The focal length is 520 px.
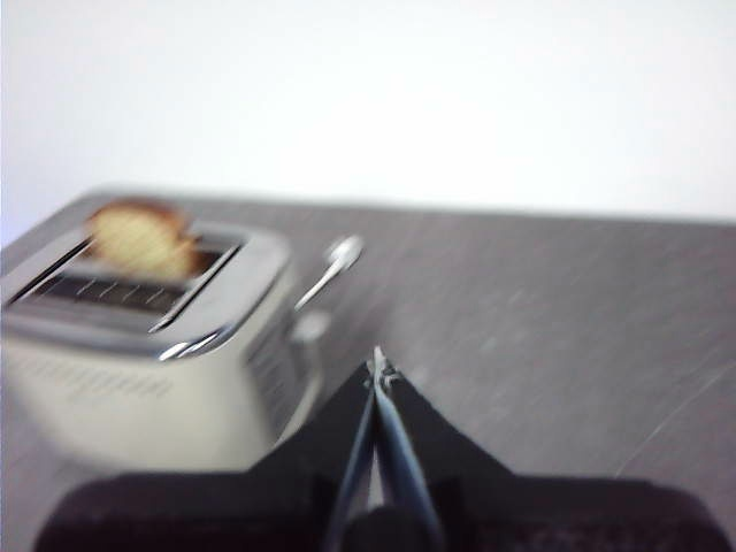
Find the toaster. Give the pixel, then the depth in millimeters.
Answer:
(150, 345), 359 millimeters

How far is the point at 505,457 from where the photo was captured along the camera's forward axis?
0.461 m

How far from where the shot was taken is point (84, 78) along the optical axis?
89.2cm

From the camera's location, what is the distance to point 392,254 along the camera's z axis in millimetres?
739

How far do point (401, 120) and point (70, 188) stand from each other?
2.357ft

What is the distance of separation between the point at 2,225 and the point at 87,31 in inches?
23.40

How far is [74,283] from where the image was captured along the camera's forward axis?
17.48 inches

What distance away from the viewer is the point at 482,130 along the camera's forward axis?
73.6 centimetres

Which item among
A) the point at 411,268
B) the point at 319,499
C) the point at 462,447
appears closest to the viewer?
the point at 319,499

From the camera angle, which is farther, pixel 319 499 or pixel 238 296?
pixel 238 296

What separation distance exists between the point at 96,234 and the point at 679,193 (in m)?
0.699

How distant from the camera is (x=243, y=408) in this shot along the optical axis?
40.8 cm

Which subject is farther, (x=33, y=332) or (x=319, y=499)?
(x=33, y=332)

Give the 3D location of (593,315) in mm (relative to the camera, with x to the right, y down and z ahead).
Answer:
(245, 47, 590)

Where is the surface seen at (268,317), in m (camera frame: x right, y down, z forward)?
(-0.085, 0.034, 0.405)

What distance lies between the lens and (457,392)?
0.525m

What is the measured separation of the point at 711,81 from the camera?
0.612 meters

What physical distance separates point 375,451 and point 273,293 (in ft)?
0.986
